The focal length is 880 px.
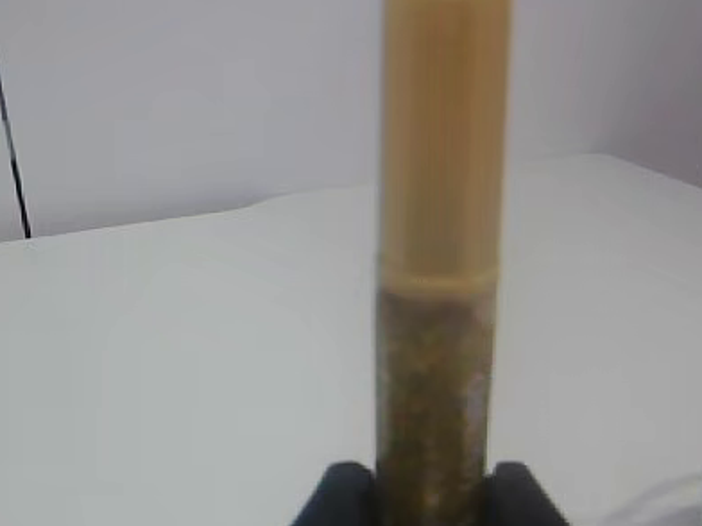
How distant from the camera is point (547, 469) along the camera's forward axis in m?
0.450

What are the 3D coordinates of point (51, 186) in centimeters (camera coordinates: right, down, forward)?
(-27.0, -6.8, 82.5)

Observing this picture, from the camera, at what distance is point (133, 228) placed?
819 mm

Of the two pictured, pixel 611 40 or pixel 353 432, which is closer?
pixel 353 432

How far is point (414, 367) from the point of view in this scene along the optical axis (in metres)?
0.097

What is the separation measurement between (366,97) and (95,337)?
1.335 feet

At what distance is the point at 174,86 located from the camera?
830 mm

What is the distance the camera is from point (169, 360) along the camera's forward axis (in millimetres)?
578

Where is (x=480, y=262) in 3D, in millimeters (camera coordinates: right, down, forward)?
(14, 0, 93)

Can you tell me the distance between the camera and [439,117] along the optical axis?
0.087 m

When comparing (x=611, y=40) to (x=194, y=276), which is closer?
(x=194, y=276)

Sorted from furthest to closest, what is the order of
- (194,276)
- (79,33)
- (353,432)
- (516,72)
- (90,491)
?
(516,72)
(79,33)
(194,276)
(353,432)
(90,491)

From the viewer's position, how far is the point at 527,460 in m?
0.457

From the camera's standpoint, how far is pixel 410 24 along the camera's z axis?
8.4 cm

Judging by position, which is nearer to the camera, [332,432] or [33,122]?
[332,432]

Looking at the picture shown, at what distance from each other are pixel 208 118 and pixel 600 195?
391mm

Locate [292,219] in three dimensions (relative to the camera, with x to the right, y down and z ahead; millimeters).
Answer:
(-54, -41, 834)

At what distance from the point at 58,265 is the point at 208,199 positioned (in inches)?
7.28

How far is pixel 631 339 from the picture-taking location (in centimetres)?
58.2

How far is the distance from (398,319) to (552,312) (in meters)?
0.548

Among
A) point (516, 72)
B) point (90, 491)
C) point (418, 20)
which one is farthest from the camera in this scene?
point (516, 72)

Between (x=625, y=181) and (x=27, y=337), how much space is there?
60.5 centimetres

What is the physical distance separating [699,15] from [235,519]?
843 millimetres
